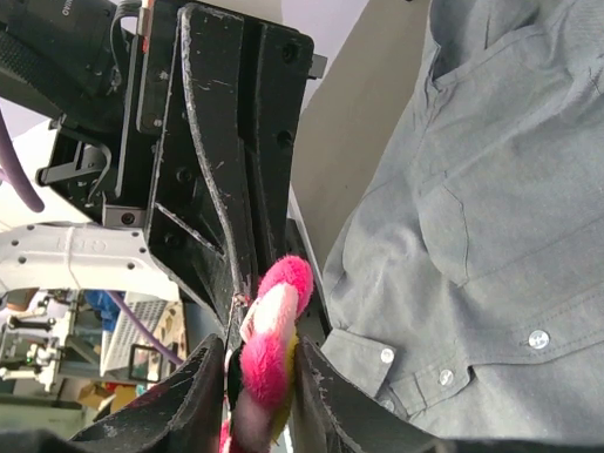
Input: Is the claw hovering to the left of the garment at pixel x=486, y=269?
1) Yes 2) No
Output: 1
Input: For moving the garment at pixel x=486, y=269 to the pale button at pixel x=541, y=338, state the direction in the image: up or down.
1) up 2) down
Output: 2
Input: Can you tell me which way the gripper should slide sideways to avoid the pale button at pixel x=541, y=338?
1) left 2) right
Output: 1
